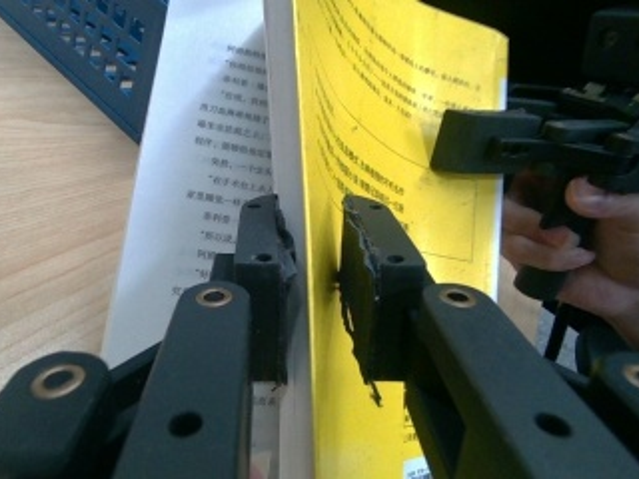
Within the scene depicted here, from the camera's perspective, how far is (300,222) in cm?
10.2

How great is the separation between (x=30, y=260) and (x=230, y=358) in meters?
0.170

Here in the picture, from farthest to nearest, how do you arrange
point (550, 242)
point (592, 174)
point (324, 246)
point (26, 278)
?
point (550, 242)
point (592, 174)
point (26, 278)
point (324, 246)

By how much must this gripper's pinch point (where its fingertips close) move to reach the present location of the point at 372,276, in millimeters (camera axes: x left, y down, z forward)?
(-14, 12, -25)

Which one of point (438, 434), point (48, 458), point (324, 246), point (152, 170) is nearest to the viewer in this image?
point (48, 458)

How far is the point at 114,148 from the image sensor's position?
0.876 feet

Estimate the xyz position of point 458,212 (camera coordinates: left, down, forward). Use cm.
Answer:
(-6.0, -1.2, 19.5)

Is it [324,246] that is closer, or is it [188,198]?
[324,246]

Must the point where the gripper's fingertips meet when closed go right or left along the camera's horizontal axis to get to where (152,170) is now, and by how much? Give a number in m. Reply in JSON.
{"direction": "left", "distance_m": 0.047}

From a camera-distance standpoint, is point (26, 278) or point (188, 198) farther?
point (26, 278)

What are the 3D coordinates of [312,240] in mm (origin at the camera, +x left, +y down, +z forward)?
(2, 0, 100)

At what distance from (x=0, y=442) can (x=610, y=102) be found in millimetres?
246

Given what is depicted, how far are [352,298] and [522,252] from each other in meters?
0.179

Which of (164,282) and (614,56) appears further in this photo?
(614,56)

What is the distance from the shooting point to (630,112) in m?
0.197

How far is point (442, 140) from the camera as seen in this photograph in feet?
0.621

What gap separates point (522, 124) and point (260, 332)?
0.159 metres

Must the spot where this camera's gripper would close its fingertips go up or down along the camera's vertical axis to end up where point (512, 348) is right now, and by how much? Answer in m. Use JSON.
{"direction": "down", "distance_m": 0.020}

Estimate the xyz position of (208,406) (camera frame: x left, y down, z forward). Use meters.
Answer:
(0.014, 0.020, 0.052)

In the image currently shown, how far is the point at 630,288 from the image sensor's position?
0.255 m

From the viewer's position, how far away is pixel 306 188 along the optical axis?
103mm

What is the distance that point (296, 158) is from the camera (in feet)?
0.342

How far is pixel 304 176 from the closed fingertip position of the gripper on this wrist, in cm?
1.1

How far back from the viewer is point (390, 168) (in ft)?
0.573

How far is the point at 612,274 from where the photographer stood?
0.828ft

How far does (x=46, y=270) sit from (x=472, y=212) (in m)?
0.192

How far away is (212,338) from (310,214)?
0.148 ft
